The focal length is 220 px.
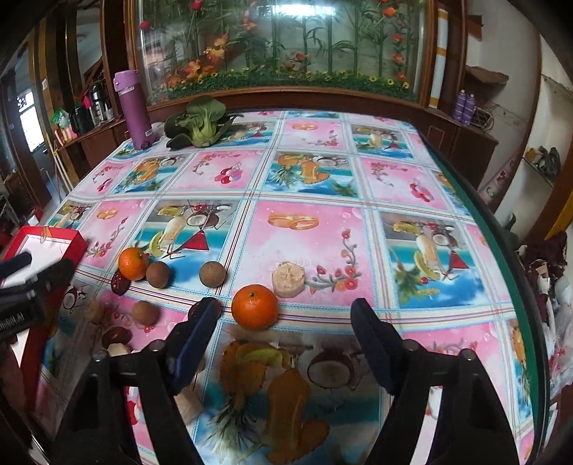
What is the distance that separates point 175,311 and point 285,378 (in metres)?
0.105

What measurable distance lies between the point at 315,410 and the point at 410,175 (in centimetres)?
35.4

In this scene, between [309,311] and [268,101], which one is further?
[268,101]

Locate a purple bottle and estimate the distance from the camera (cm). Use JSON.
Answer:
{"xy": [136, 107], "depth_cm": 36.4}

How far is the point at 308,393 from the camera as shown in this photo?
0.406ft

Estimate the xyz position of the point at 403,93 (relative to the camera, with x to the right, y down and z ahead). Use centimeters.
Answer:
(71.4, -88.6, 94.8)

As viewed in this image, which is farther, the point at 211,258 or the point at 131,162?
the point at 131,162

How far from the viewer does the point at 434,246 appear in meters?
0.209

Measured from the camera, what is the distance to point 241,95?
101.4 centimetres

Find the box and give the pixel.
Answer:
[47,236]

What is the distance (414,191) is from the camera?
28.1 centimetres

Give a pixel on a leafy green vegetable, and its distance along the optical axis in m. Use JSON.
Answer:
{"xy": [201, 123], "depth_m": 0.350}

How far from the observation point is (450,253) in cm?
20.2

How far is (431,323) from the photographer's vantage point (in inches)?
5.94

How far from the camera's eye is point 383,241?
0.215 metres

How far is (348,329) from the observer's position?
0.512 feet

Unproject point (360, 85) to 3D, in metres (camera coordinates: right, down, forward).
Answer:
(0.442, -0.902, 0.976)

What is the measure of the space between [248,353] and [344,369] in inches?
2.80

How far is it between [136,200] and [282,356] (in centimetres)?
29.8

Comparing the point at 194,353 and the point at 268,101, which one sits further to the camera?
the point at 268,101
